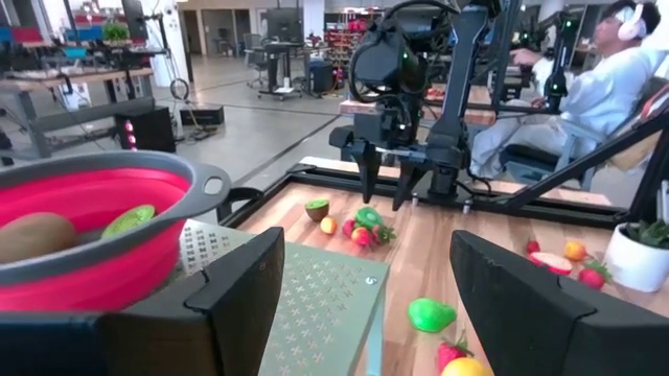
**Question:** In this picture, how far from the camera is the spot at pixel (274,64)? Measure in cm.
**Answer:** About 574.0 centimeters

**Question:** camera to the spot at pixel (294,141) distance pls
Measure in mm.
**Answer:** About 4043 millimeters

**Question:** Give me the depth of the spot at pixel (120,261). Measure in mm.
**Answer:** About 216 millimeters

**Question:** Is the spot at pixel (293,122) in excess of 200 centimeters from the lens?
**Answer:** Yes

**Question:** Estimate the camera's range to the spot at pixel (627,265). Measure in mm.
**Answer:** About 492 millimeters

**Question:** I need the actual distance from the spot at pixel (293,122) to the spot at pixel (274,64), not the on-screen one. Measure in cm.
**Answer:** About 162.3 centimeters

